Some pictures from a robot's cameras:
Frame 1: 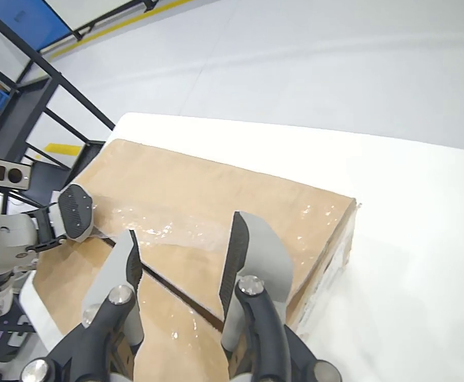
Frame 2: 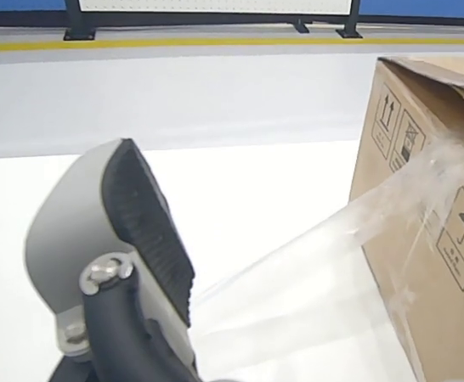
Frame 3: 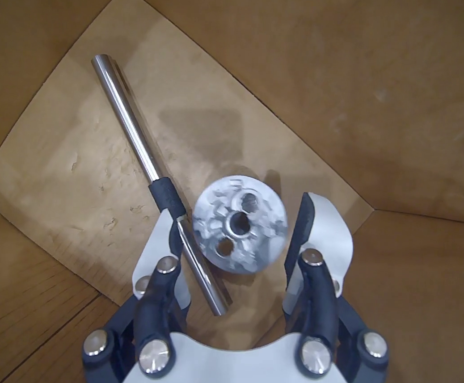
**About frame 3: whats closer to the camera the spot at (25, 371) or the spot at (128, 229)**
The spot at (25, 371) is nearer.

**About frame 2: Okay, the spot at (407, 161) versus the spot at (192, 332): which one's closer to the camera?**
The spot at (407, 161) is closer.

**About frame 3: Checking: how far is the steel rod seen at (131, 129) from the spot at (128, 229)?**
That's roughly 0.085 m.

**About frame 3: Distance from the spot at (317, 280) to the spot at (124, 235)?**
roughly 0.176 m

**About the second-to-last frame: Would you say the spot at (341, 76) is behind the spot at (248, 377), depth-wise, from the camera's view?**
Yes.

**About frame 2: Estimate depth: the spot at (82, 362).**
Maybe 0.090 m.

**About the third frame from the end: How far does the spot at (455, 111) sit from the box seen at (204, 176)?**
1.087 m or so.

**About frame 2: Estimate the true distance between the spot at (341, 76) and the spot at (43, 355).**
~1.868 m

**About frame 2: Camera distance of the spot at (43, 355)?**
0.308 m.

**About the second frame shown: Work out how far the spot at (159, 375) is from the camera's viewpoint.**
The camera is 0.077 m from the spot at (159, 375).

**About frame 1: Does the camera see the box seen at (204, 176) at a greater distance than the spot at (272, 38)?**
No.

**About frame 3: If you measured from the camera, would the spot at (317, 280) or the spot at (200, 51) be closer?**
The spot at (317, 280) is nearer.

